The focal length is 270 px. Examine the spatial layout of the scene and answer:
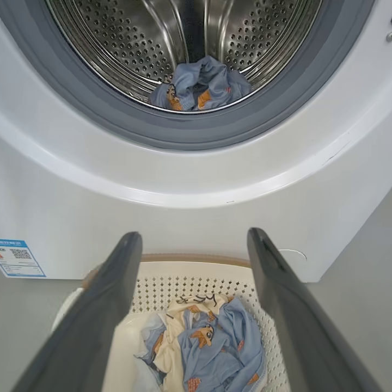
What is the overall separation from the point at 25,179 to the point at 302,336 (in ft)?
1.14

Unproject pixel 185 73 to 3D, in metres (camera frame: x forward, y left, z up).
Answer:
(0.384, 0.016, 0.178)

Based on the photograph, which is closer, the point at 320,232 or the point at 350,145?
the point at 350,145

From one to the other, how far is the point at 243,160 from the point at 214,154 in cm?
3.9

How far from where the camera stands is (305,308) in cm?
7.1

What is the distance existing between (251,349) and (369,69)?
1.272 ft

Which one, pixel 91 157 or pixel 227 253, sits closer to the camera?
pixel 91 157

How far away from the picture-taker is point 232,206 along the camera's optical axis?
1.219 ft

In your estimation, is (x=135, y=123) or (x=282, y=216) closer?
(x=135, y=123)

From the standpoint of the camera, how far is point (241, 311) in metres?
0.42

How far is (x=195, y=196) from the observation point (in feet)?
1.21

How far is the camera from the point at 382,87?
0.900 ft

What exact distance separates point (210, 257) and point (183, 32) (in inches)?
18.42

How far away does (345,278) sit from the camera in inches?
22.01

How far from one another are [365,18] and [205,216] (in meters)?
0.28

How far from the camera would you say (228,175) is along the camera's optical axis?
35.4 centimetres

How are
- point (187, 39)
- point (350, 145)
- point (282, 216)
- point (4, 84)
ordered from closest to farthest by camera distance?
point (4, 84), point (350, 145), point (282, 216), point (187, 39)

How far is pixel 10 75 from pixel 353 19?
327 millimetres

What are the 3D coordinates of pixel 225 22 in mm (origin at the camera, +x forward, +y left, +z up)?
(544, -60, 363)

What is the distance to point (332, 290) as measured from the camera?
1.761 feet

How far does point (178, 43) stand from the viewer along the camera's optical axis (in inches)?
22.53

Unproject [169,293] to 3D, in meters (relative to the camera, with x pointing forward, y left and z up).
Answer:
(0.457, 0.045, -0.165)

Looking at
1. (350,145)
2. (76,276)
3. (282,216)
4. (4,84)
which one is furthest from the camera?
(76,276)
